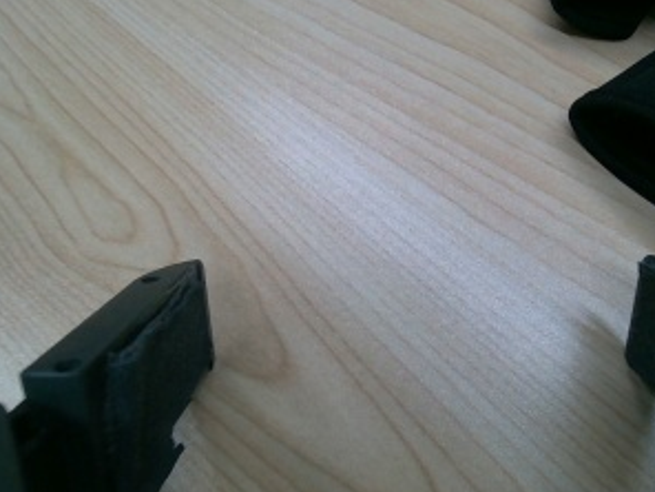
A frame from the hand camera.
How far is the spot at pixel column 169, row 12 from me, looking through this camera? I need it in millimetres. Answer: 157 millimetres
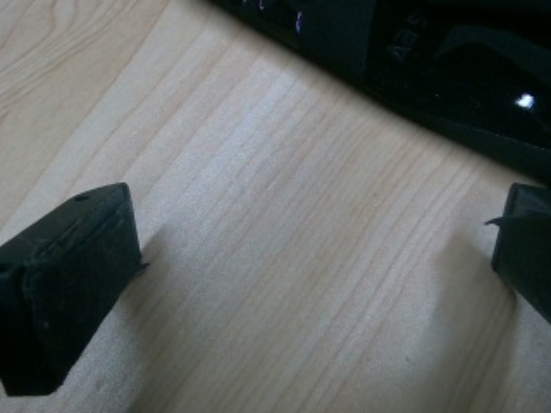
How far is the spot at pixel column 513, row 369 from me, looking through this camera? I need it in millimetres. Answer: 86 millimetres
